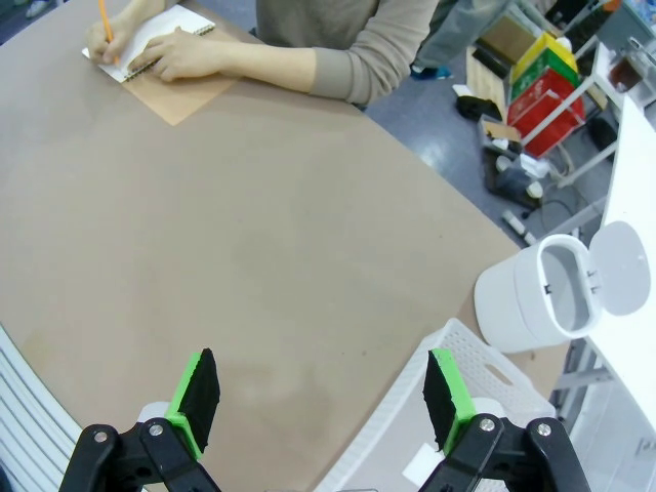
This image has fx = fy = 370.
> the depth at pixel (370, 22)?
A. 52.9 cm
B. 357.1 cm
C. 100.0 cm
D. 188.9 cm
A
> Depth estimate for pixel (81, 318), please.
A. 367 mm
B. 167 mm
A
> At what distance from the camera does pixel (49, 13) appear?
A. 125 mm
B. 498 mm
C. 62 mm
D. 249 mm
B
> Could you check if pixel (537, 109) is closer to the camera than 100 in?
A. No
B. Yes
B
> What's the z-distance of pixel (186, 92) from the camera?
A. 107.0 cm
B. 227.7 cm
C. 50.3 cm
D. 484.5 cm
C
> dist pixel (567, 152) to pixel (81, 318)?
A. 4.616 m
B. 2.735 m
B
